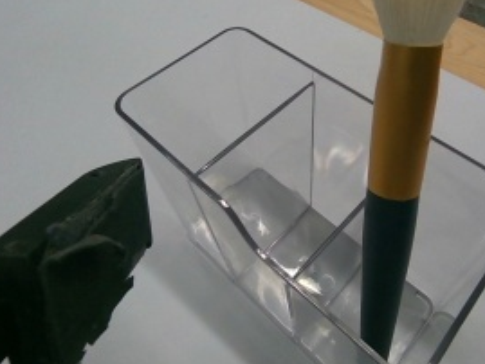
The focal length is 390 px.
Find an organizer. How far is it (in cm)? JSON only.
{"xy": [226, 172], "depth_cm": 13.7}
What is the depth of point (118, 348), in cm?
18.2
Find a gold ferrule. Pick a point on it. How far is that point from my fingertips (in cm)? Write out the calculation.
Where the fingertips would meet: at (329, 177), depth: about 11.2 cm
Gold ferrule: at (410, 71), depth: about 10.3 cm
Forward = object depth - fingertip depth = 10.3 - 11.2 = -0.9 cm
Right of the fingertips: about 2.0 cm
Down from the fingertips: about -2.8 cm
Distance = sqrt(forward^2 + right^2 + down^2) = sqrt((-0.9)^2 + 2.0^2 + (-2.8)^2) = 3.6 cm
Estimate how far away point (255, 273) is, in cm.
14.1
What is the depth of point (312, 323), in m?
0.124
